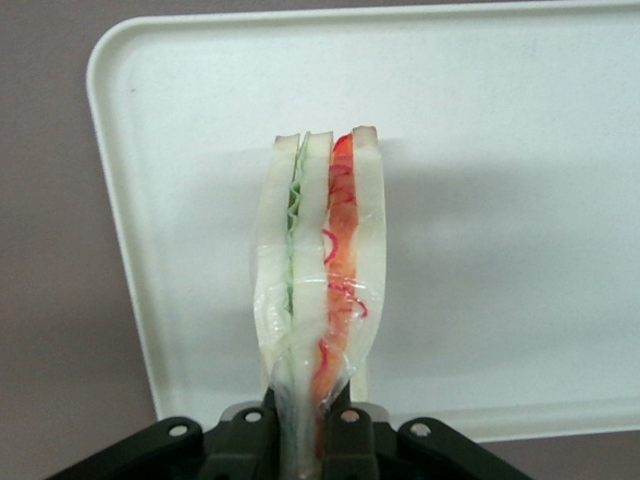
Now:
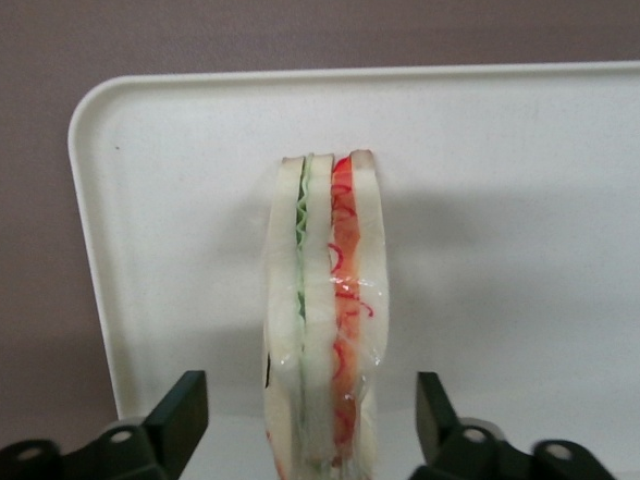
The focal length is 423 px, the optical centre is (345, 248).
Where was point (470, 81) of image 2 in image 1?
[470, 20]
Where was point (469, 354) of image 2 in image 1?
[467, 287]
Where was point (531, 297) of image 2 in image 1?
[526, 233]
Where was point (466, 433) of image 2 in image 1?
on the gripper
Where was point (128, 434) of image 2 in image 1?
on the gripper
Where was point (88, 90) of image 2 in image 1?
[103, 33]
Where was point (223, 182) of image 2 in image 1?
[235, 123]
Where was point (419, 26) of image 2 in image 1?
out of view
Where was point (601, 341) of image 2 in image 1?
[591, 274]
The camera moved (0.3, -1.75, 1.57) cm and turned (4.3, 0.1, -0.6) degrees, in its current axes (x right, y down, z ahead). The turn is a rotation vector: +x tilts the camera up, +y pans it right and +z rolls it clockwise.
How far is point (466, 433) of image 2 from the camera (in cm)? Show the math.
Same point in image 1: it moves with the camera, so can't triangulate
Depth ≈ 10.9 cm
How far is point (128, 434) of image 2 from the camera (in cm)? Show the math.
Same point in image 1: it moves with the camera, so can't triangulate
Depth ≈ 10.9 cm
